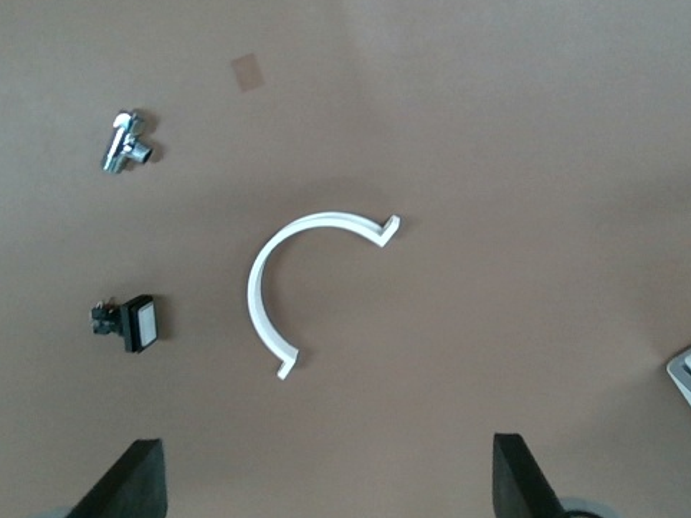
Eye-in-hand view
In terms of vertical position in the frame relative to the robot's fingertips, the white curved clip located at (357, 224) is further up.
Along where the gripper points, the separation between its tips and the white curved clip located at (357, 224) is 35.5 centimetres.
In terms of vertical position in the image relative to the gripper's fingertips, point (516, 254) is further up.
